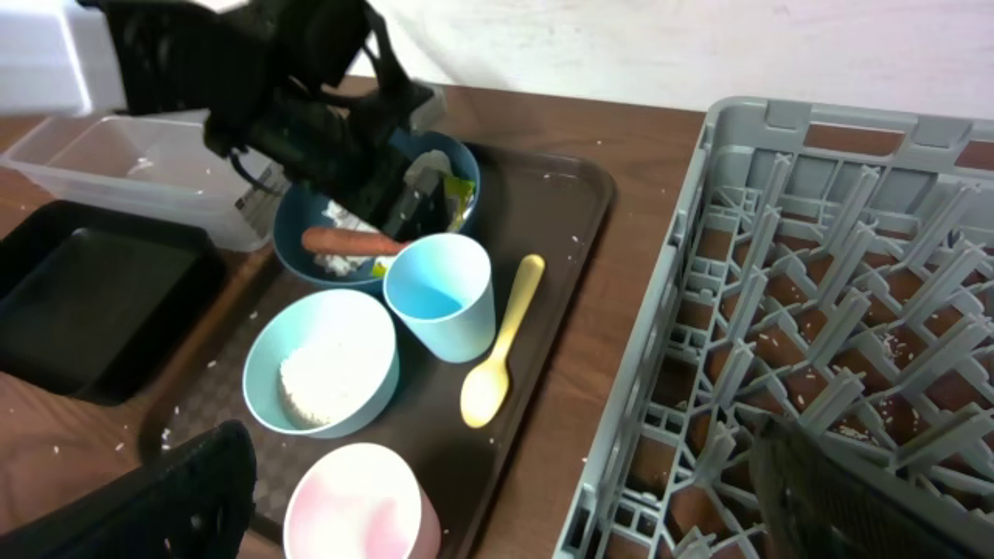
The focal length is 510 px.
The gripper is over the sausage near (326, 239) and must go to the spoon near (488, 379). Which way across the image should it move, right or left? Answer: right
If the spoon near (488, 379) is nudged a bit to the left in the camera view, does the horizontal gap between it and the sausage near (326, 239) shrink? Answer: yes
